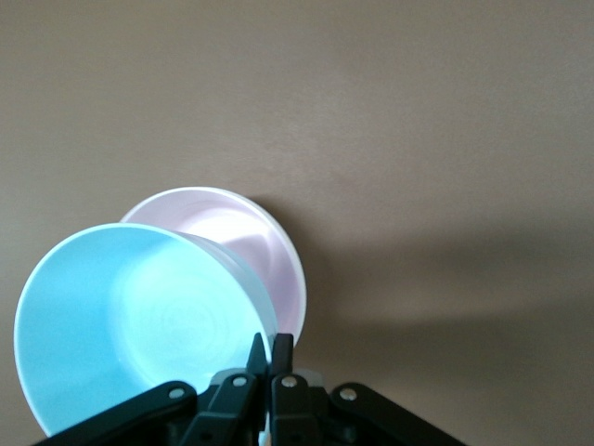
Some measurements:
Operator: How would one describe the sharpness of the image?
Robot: Slightly soft and grainy
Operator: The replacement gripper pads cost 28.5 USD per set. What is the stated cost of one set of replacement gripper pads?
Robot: 28.5 USD
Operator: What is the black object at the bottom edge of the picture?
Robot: A robotic gripper
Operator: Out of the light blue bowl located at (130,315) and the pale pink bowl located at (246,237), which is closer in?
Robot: light blue bowl
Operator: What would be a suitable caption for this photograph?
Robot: Gripper beside two pastel cups
